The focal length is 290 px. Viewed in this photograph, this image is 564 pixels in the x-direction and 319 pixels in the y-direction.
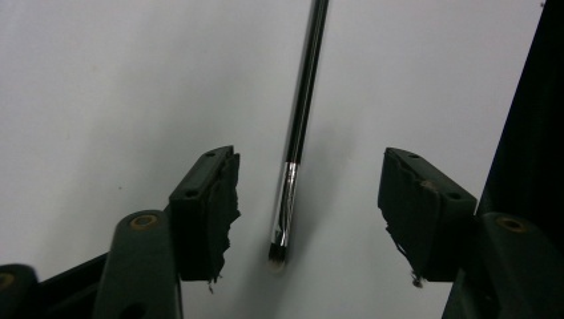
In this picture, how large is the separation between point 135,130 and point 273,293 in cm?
10.5

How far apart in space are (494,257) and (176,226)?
2.79 inches

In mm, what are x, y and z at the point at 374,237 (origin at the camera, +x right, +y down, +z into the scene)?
(47, 39, 145)

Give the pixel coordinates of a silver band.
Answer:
[287,200]

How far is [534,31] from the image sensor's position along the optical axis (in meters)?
0.157

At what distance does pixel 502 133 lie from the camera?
15.5cm

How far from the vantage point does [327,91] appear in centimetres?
14.8

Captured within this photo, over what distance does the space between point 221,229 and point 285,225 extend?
6.4cm

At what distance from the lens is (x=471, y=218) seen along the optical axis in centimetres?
7.1

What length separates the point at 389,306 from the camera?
0.143m

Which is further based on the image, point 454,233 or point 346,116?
point 346,116

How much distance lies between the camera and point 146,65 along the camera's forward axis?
14.4cm

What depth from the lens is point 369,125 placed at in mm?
148

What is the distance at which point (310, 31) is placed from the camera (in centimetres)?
14.9

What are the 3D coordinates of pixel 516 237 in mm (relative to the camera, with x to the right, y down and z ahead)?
(52, 17, 62)

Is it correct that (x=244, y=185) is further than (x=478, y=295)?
Yes

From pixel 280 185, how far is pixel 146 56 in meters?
0.093
